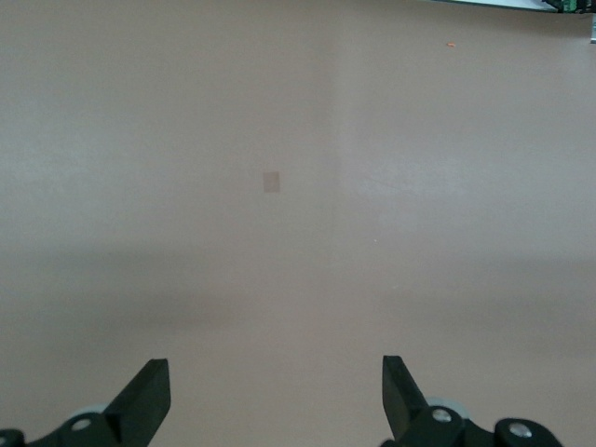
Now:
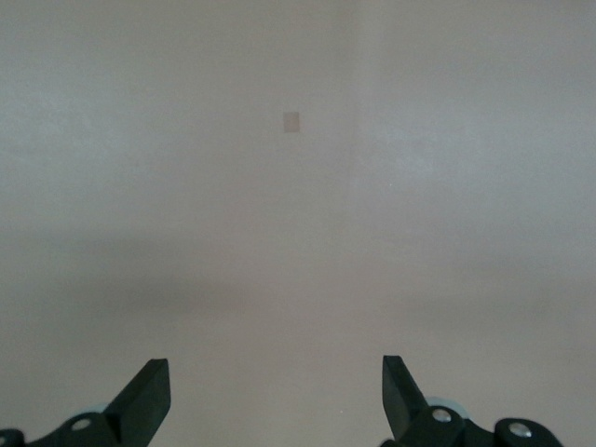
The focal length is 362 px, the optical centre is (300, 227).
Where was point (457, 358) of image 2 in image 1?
hidden
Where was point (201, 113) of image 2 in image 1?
[179, 176]
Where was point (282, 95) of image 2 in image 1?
[261, 155]
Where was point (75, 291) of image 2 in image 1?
[52, 364]
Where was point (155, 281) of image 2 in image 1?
[137, 350]
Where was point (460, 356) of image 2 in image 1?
hidden
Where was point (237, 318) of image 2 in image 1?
[223, 384]
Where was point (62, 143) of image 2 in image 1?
[37, 213]
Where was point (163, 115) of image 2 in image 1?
[140, 181]
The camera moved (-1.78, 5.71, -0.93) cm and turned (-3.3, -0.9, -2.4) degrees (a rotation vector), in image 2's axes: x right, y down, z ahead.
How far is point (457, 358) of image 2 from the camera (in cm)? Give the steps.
Same point in image 1: hidden, so can't triangulate
Estimated depth ≈ 60.1 cm
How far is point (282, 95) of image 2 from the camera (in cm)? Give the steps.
Same point in image 1: (261, 155)
Lens distortion: small
Corrected for the turn = (261, 155) rotated by (3.3, 0.9, 2.4) degrees = (270, 132)
Shift in y = 132 − 95 = 37 px
Pixels from centre = 132 − 227 = -95 px
Depth = (focal length × move down − pixels from centre × move ahead) / shift = (362 × 5.71 − (-95) × (-0.93)) / 37 = (2067.02 − 88.35) / 37 = 1978.67 / 37 = 53.5 cm
